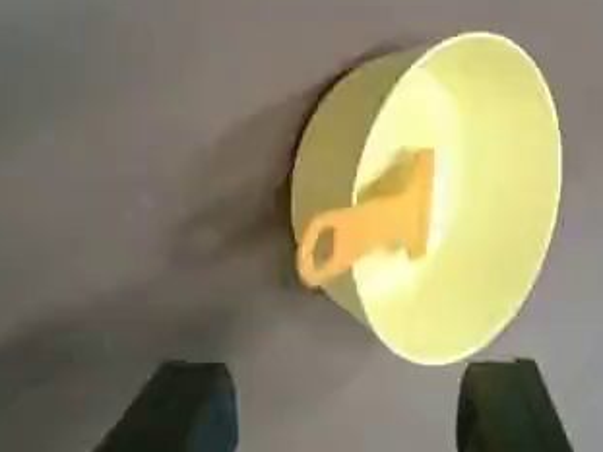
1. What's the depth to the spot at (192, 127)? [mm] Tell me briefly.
The depth of the spot at (192, 127) is 236 mm.
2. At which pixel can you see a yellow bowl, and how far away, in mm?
(503, 134), 299 mm
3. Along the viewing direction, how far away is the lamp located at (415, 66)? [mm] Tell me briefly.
I don't see the lamp anywhere in the frame.
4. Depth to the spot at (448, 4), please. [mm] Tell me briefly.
The spot at (448, 4) is at a depth of 300 mm.
